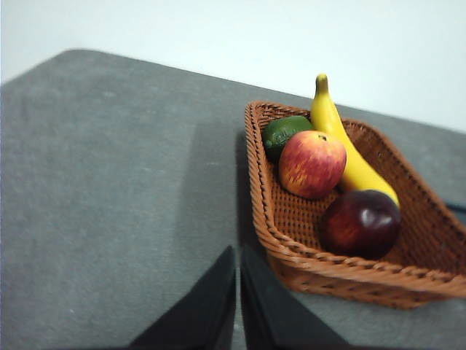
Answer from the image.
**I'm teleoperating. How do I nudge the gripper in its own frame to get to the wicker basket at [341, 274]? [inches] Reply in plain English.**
2.6 inches to the right, 2.6 inches down and 3.0 inches forward, relative to the hand.

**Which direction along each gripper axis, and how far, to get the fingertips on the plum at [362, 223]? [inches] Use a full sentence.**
It's 3.9 inches to the right, 2.3 inches down and 5.2 inches forward in the gripper's frame.

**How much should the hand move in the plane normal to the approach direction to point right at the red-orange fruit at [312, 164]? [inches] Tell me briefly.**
Move 2.9 inches to the right and 1.4 inches down.

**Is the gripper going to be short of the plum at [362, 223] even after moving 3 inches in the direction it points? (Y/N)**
Y

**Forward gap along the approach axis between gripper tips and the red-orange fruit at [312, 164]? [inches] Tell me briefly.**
Something like 8.3 inches.

